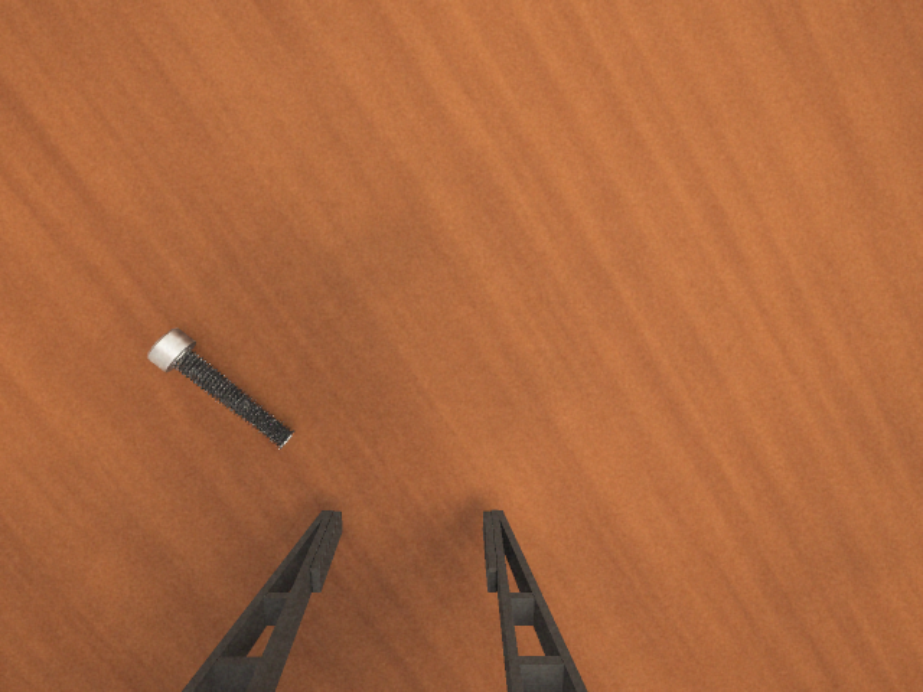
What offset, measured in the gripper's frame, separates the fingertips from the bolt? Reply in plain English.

4.5 centimeters left, 3.0 centimeters up and 0.7 centimeters forward from the fingertips.

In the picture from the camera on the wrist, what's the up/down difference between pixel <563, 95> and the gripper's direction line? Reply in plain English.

Moving 9.2 centimeters up aligns it.

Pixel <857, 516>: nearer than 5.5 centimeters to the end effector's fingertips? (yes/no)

No.

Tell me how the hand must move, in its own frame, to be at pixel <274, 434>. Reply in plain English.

You'd move 3.2 centimeters left, 1.8 centimeters up and 0.7 centimeters forward.

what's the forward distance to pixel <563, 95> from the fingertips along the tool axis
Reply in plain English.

Estimated 1.6 centimeters.

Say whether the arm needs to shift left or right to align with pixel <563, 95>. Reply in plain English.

I'm going with right.

